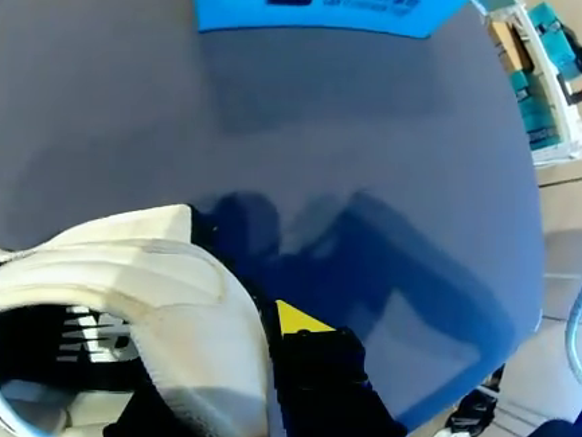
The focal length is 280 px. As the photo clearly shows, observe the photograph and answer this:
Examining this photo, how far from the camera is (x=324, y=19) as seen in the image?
0.990ft

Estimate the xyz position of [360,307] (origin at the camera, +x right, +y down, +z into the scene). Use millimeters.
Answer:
(84, 105, 319)

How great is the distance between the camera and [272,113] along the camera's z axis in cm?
29.6

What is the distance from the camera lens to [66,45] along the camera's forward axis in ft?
0.73

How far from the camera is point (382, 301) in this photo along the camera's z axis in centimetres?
32.8

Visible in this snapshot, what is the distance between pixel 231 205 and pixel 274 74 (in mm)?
161

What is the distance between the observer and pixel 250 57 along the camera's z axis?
0.29 metres

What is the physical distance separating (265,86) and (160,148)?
136mm

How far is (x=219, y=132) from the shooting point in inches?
10.98

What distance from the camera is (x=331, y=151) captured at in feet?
1.03

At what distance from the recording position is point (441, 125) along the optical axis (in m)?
0.37

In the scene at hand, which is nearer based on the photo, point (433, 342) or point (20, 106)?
point (20, 106)

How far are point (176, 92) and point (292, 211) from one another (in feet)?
0.60

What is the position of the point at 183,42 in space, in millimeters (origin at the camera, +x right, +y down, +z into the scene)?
(-122, -208, 269)

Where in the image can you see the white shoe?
(145, 273)

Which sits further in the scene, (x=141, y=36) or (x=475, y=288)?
(x=475, y=288)

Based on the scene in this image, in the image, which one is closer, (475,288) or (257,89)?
(257,89)

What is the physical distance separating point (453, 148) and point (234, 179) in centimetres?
33.0
